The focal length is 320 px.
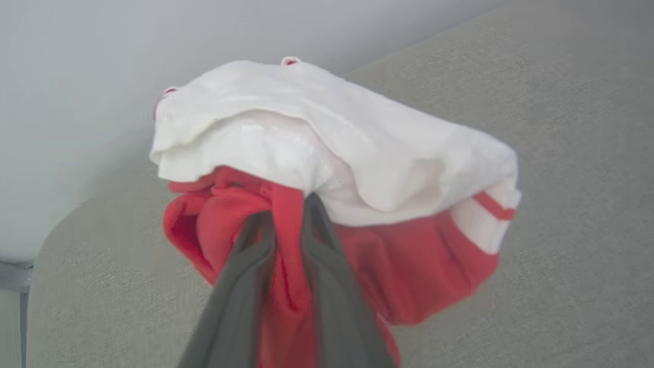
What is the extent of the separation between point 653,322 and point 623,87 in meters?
0.213

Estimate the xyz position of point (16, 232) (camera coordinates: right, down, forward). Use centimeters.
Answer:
(-65.3, 10.4, 61.1)

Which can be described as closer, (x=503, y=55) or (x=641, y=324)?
(x=641, y=324)

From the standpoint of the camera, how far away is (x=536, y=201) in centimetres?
27.7

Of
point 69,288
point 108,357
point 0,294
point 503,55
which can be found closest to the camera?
point 108,357

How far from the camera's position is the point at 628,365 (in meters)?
0.225

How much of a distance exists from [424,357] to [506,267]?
0.304 feet

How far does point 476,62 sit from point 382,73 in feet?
0.323

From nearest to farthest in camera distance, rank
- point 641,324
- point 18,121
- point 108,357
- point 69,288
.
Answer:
point 641,324
point 108,357
point 69,288
point 18,121

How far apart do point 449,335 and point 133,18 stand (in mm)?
471

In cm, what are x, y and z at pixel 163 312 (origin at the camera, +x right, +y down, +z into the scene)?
(-14.6, 11.5, 27.6)

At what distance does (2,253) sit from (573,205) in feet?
3.300

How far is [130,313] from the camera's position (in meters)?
0.280

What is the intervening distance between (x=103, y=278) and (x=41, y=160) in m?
0.338

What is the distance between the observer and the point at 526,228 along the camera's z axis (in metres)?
0.269

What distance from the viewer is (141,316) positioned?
277 millimetres

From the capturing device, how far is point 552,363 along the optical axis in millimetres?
230

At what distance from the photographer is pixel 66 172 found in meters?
0.530

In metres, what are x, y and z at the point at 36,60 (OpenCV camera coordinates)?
(-0.361, -0.154, 0.361)

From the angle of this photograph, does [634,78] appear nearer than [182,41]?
Yes

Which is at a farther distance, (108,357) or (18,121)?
(18,121)

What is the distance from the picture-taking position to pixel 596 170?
0.927ft

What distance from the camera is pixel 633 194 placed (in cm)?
27.1
